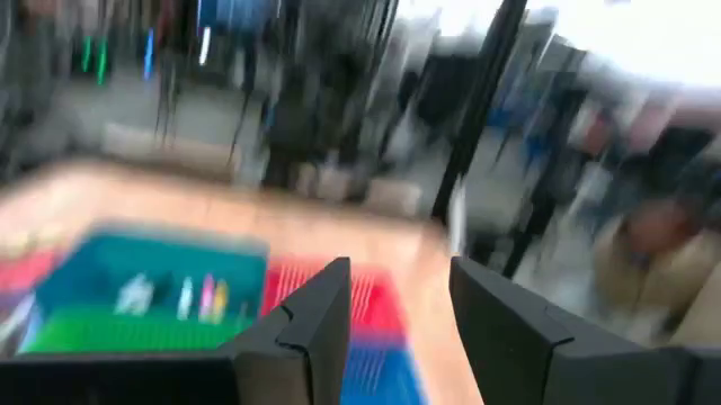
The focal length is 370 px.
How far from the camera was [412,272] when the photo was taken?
587 mm

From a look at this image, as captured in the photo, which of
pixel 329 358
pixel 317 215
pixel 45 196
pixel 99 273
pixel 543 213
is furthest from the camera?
pixel 543 213

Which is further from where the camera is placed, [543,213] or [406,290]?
[543,213]

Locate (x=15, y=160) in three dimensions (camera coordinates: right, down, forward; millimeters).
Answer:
(-529, -70, 549)

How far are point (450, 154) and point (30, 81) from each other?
3765 mm

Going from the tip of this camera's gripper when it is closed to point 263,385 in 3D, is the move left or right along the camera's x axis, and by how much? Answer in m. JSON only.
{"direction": "left", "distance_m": 0.022}

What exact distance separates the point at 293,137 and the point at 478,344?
683 mm

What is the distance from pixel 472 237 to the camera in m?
0.817

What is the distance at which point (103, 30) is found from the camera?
3.207m

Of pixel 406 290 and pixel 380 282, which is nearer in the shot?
pixel 380 282

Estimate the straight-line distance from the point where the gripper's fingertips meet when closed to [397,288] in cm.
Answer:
44.0

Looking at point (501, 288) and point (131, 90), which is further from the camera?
point (131, 90)

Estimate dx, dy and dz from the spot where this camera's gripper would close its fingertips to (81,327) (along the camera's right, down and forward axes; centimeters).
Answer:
(-24.0, 8.0, 18.4)

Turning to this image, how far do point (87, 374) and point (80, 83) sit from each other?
405.5cm

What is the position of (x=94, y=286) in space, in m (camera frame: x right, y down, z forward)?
(-0.288, 0.086, 0.386)

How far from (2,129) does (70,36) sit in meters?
1.581

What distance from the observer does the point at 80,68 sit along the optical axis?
3.216 m

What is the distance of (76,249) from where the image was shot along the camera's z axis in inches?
13.84

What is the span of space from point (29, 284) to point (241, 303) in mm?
206

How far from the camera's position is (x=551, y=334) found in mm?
61

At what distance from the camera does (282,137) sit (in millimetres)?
723

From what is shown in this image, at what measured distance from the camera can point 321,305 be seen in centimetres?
7.5

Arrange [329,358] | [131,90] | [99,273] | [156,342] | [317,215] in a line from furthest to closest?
[131,90] → [317,215] → [99,273] → [156,342] → [329,358]

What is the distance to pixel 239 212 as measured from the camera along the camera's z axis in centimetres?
61.8

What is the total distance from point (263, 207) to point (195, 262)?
0.782 feet

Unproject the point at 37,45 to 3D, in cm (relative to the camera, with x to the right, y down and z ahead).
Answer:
(-263.4, -130.0, 292.3)

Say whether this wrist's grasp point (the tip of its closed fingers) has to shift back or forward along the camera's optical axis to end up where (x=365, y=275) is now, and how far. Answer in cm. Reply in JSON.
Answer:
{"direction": "forward", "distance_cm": 35.7}
